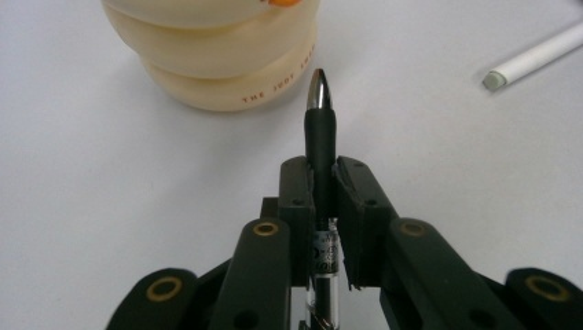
lens-to-surface at (94, 48) distance (inches) = 7.5
lens-to-black pen seen at (319, 127) distance (inches) = 3.7
lens-to-surface at (94, 257) distance (inches) = 6.0
lens-to-cream ribbed cup seen at (220, 55) distance (inches) = 4.9
lens-to-surface at (220, 246) distance (inches) = 6.1
lens-to-surface at (132, 21) distance (inches) = 4.5
farther target (the surface at (33, 81), the surface at (325, 242)) = surface at (33, 81)
distance camera to the surface at (50, 297) (inches) = 5.8
